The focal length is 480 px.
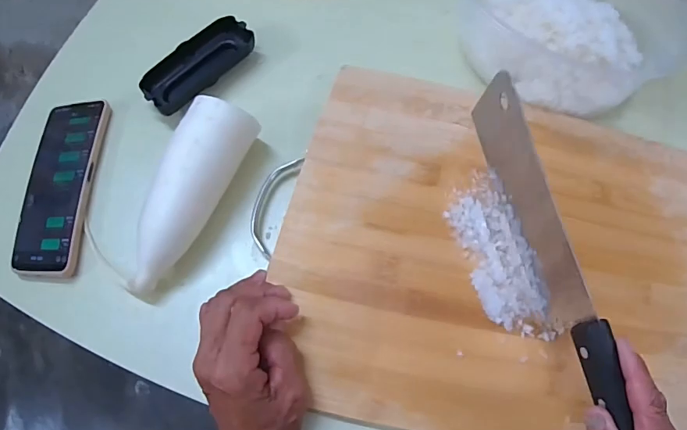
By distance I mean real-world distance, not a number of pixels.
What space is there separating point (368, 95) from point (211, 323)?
0.736 feet

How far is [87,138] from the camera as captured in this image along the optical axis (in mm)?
395

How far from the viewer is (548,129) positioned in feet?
1.232

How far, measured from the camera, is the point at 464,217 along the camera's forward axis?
0.341 meters

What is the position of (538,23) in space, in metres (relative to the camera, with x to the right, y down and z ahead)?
(0.164, -0.169, 0.369)

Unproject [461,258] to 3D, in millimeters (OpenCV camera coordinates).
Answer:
(83, 31, 332)

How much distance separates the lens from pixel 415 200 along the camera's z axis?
13.90 inches

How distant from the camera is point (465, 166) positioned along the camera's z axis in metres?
0.364

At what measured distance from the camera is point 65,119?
1.343ft

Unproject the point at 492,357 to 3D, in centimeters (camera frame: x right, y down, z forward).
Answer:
(9.8, 9.8, 30.5)

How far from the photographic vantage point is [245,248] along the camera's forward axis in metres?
0.361

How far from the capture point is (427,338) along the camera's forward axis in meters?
0.315

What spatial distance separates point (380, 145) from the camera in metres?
0.376
